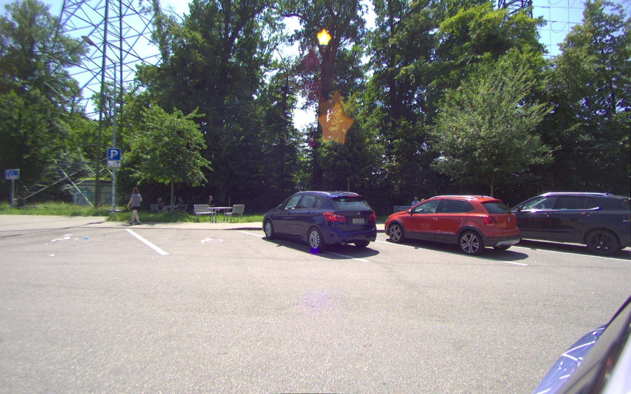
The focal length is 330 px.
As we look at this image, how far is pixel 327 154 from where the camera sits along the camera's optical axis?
59.5 feet

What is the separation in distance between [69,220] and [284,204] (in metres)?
13.1

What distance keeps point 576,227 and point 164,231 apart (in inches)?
530

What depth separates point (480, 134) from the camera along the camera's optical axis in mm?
16734

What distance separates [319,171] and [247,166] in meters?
5.99

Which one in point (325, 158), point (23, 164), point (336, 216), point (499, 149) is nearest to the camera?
point (336, 216)

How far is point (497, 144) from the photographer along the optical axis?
56.2 feet

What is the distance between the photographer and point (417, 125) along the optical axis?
24.6 metres

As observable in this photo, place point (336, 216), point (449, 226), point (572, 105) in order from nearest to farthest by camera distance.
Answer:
point (336, 216) < point (449, 226) < point (572, 105)

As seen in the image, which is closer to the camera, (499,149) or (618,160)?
(499,149)

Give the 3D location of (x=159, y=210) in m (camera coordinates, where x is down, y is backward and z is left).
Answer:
(1.17, -22.44, 10.45)

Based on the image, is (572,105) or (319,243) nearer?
(319,243)

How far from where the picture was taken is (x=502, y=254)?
8086mm

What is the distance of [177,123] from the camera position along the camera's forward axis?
61.8 feet

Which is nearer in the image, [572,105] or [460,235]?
[460,235]

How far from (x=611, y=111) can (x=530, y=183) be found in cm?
889

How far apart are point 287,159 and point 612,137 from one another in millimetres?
21409

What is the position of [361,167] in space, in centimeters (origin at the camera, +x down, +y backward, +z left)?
(-138, -1804, -276)

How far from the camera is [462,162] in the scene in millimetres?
18123

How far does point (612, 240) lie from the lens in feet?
27.0

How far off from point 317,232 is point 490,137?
11.9 m

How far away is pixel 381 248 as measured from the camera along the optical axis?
355 inches

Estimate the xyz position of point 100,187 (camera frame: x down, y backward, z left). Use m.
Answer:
(-0.60, -37.30, 24.10)
